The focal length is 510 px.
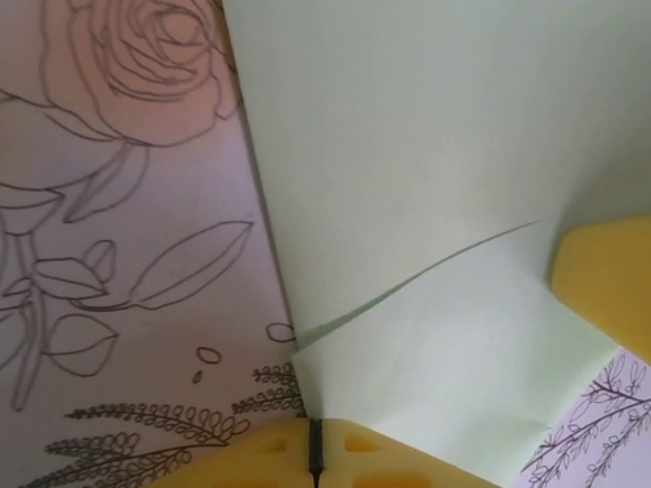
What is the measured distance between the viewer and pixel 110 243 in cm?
6.8

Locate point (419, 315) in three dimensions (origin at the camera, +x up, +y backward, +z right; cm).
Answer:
(-1.4, -10.0, 1.8)

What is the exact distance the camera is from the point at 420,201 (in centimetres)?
9.3

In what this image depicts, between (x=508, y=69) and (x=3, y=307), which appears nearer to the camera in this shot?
(x=3, y=307)

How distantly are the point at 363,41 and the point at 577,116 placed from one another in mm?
54

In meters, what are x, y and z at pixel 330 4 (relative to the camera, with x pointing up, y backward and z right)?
(0.035, -0.075, 0.001)

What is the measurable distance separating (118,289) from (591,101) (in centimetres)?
9.9

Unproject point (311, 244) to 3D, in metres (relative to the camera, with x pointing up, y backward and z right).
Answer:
(0.000, -0.084, -0.002)

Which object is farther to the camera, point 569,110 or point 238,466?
point 569,110

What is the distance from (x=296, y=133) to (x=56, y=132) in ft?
0.109

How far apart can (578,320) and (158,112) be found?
0.109 metres

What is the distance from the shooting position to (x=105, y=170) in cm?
6.5

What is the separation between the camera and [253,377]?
0.279 ft

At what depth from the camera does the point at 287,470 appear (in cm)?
7.0

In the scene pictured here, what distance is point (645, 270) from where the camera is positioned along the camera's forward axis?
0.300 ft

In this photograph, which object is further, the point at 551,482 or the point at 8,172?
the point at 551,482

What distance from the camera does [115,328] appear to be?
7.1cm

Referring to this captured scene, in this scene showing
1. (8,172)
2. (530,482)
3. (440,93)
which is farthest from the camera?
(530,482)

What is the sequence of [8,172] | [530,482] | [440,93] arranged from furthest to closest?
[530,482] > [440,93] > [8,172]

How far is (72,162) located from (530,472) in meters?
0.138

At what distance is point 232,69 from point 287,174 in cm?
1.7

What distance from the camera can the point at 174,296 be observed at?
74mm

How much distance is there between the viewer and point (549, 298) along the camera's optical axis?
11.9cm
